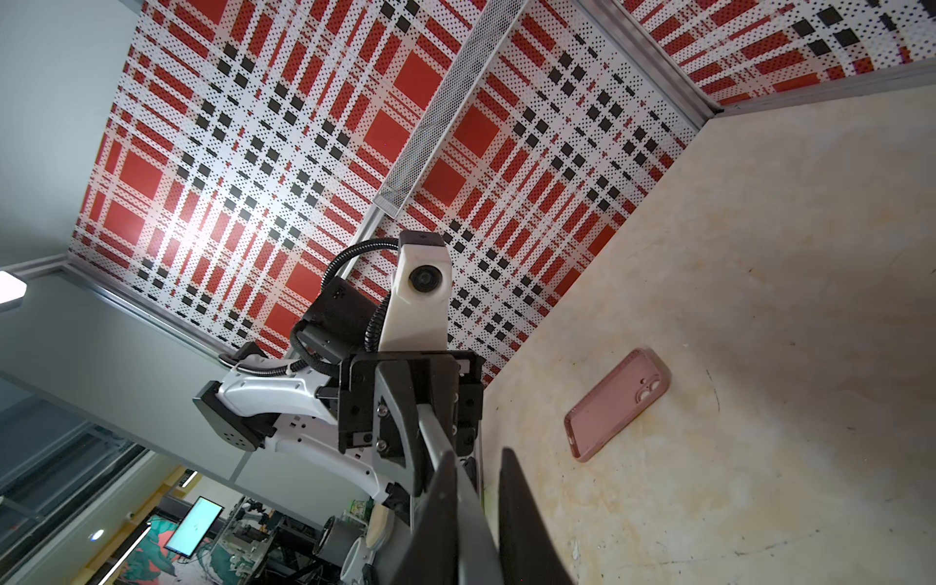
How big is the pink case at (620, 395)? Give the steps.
Physical size ≈ 15.5 cm
Edges: (568, 442), (658, 363)
Apparent size = sqrt((658 - 568)^2 + (442 - 363)^2) = 120 px
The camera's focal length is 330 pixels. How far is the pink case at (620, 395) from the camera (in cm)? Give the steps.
Distance = focal length * physical size / apparent size = 330 * 15.5 / 120 = 42.6 cm
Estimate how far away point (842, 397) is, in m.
0.242
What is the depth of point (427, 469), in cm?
15.7
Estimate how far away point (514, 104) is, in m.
0.652
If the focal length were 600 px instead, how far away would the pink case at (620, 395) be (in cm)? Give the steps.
Distance = focal length * physical size / apparent size = 600 * 15.5 / 120 = 77.5 cm
